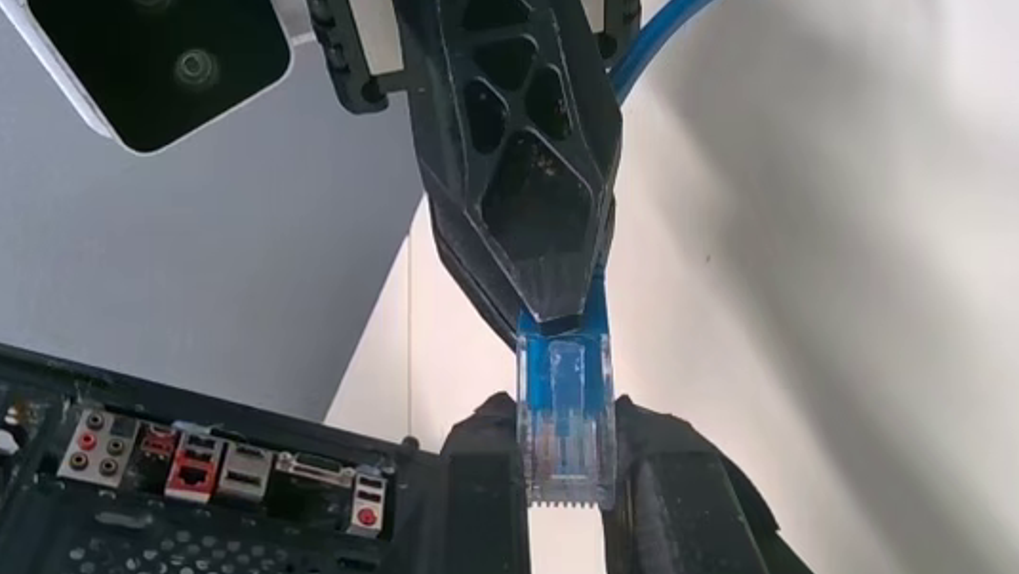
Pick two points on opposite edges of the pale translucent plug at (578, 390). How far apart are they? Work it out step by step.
Real span ≈ 1.1 cm
Edges: (519, 393), (612, 389)
Apparent span = √((612 − 519)² + (393 − 389)²) = 93 px
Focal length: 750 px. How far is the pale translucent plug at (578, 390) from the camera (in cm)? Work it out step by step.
Depth = focal length × real span / apparent span = 750 × 1.1 / 93 = 8.9 cm
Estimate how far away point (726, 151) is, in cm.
22.7
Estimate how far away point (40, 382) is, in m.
0.31
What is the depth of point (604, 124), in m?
0.10
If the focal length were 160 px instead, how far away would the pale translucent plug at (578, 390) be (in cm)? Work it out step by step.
Depth = focal length × real span / apparent span = 160 × 1.1 / 93 = 1.9 cm
